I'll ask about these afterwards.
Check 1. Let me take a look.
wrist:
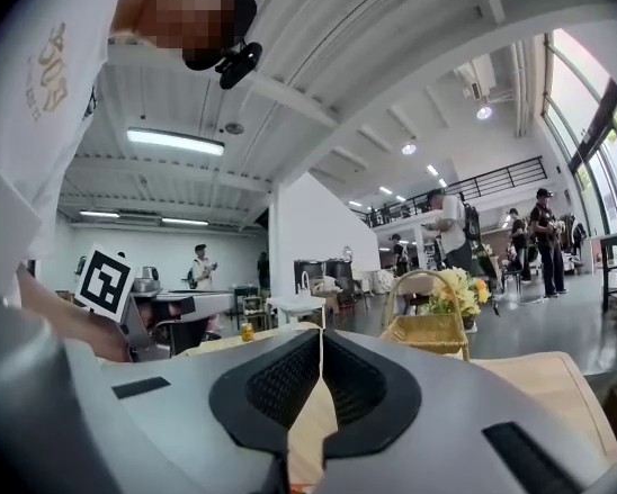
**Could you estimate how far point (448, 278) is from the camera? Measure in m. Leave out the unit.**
0.37

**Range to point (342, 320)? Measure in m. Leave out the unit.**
2.49

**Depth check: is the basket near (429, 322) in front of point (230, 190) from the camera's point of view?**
yes

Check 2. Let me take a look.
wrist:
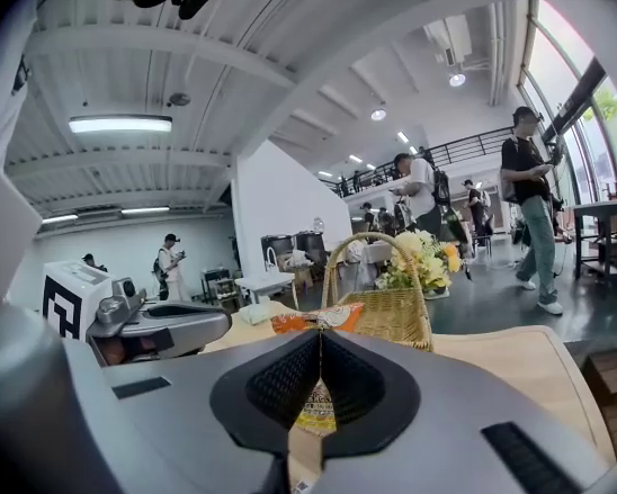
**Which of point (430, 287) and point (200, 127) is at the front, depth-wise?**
point (430, 287)

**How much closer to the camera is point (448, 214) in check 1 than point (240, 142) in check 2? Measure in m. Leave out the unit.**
0.90

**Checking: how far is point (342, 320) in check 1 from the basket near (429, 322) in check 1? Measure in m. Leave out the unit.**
2.36

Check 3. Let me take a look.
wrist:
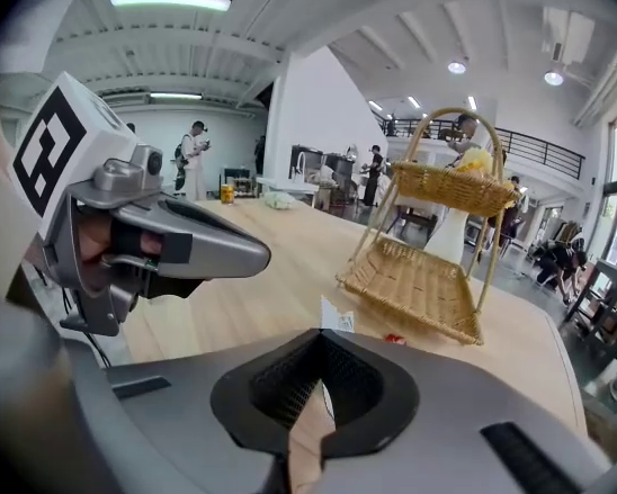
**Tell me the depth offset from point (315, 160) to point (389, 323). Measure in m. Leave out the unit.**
-2.38

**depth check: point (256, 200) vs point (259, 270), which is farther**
point (256, 200)

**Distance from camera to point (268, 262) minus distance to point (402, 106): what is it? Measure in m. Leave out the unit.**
-4.48

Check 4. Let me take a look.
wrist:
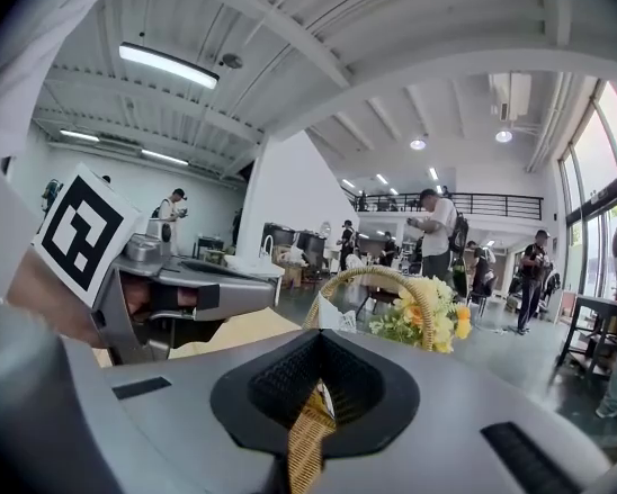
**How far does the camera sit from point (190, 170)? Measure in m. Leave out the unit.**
3.84

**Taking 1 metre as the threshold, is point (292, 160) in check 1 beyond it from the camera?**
yes

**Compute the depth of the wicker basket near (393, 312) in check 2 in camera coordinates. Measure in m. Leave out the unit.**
0.28

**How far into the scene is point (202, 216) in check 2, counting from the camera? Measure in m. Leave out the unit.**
4.43

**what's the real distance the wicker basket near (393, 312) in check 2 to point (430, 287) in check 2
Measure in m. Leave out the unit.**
0.12

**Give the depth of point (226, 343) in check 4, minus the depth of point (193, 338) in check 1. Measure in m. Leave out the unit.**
0.29

